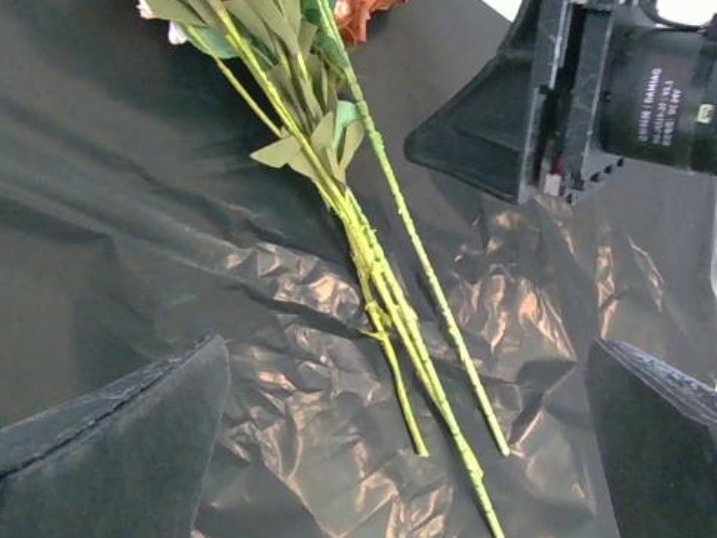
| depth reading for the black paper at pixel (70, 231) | 0.311m |
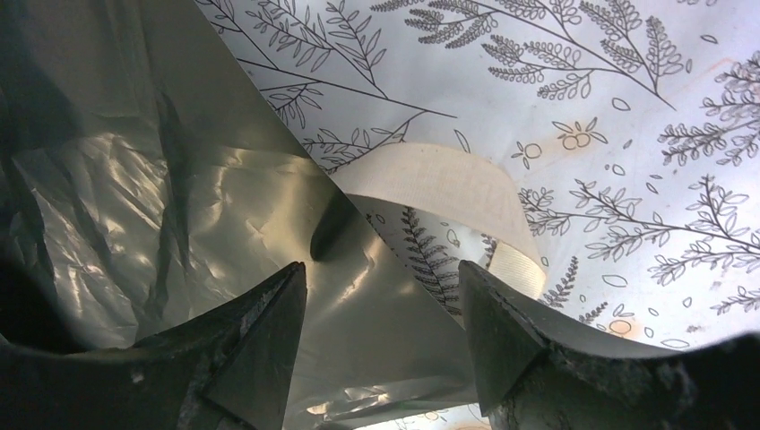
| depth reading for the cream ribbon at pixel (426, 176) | 0.144m |
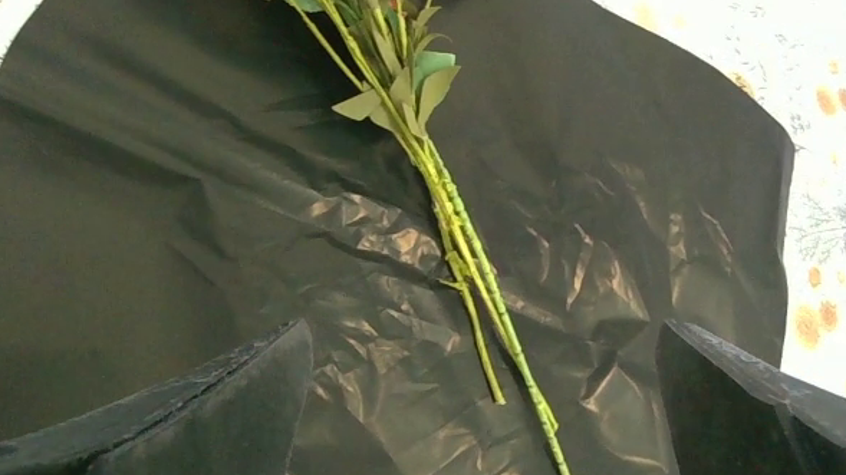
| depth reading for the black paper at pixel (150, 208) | 0.302m |
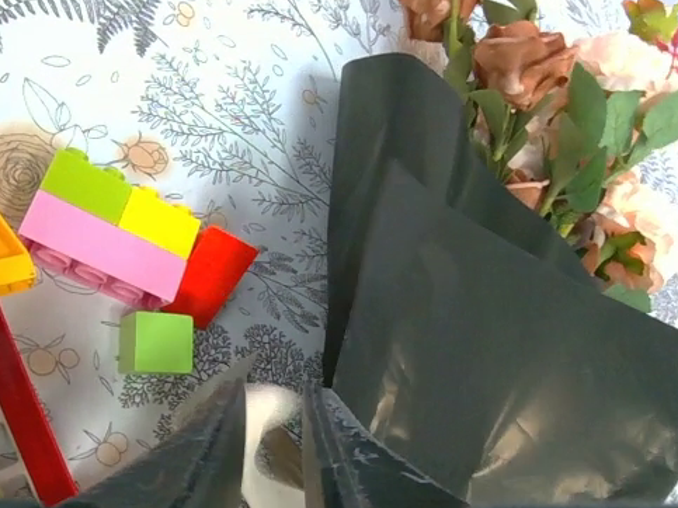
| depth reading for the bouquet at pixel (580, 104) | 0.311m |
